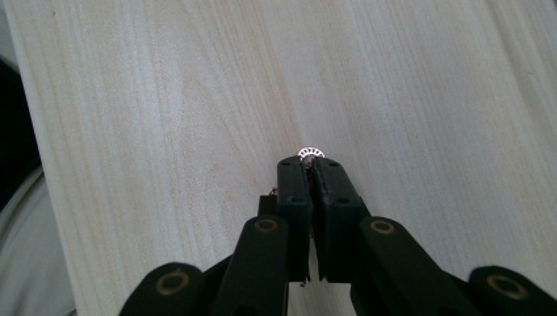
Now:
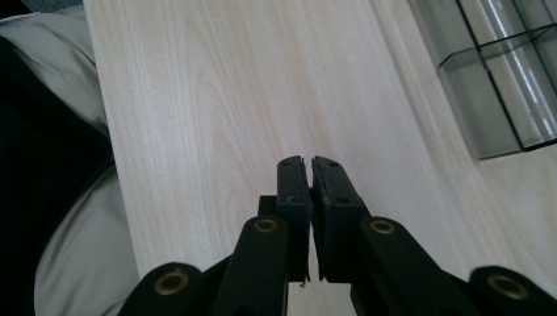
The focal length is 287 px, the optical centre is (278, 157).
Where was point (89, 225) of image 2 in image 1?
[39, 214]
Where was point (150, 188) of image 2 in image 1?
[88, 166]
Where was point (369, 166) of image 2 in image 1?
[430, 126]
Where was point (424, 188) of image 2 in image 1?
[519, 161]
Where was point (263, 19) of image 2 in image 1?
out of view
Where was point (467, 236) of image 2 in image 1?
out of view
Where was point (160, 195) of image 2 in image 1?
[105, 176]
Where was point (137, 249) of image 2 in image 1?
[71, 258]
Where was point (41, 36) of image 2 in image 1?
out of view
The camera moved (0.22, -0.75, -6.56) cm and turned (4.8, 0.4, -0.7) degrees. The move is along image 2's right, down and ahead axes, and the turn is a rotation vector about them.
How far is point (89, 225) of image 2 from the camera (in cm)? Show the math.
Same point in image 1: (39, 214)
Lens distortion: small
Without the rotation = (39, 214) rotated by (-4.8, -0.4, 0.7) degrees = (30, 237)
Parallax in x = 30 − 89 = -59 px
Pixels from centre = 30 − 278 = -248 px
Depth = (focal length × move right − pixels from centre × move ahead) / parallax = (287 × 0.22 − (-248) × (-6.56)) / (-59) = (63.14 − 1626.88) / (-59) = -1563.74 / (-59) = 26.5 cm
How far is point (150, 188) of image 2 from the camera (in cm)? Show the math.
Same point in image 1: (88, 166)
Lens distortion: small
Without the rotation = (88, 166) rotated by (-4.8, -0.4, 0.7) degrees = (84, 188)
Parallax in x = 84 − 150 = -66 px
Pixels from centre = 84 − 278 = -194 px
Depth = (focal length × move right − pixels from centre × move ahead) / parallax = (287 × 0.22 − (-194) × (-6.56)) / (-66) = (63.14 − 1272.64) / (-66) = -1209.5 / (-66) = 18.3 cm
